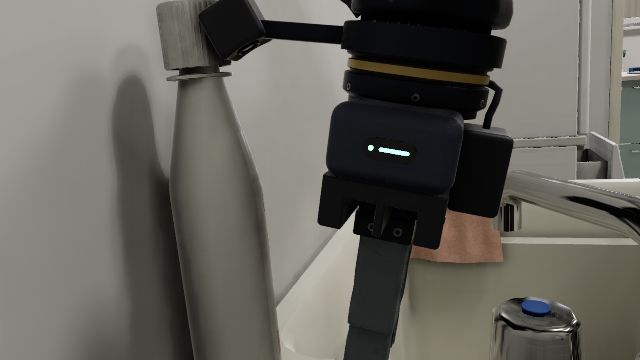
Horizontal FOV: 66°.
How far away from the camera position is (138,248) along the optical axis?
0.818ft

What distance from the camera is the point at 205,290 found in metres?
0.243

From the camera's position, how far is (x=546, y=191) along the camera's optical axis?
0.261 metres

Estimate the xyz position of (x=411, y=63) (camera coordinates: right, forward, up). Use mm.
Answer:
(35, 192, 45)

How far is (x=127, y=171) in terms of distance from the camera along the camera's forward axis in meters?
0.243

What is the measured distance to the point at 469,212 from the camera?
0.212m

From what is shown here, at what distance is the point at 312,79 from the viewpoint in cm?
53.2

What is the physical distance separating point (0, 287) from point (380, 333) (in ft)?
0.507

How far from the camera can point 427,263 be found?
2.551 feet

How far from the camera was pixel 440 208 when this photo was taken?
0.575ft

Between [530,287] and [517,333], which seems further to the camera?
[530,287]

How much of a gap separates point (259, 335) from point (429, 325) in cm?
60.9

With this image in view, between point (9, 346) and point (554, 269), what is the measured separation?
0.714 m

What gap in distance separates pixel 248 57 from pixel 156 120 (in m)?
0.133

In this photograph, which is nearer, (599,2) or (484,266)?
(484,266)

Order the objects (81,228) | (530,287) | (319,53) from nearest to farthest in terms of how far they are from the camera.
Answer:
(81,228), (319,53), (530,287)

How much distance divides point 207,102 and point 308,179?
0.286 meters

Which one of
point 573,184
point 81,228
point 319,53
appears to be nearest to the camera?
point 81,228

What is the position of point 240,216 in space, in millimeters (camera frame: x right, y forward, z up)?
(-37, 230, -17)

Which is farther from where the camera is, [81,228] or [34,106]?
[81,228]

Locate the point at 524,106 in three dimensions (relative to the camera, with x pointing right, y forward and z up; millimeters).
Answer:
(394, 958, 142)

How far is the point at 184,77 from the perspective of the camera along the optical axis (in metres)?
0.229
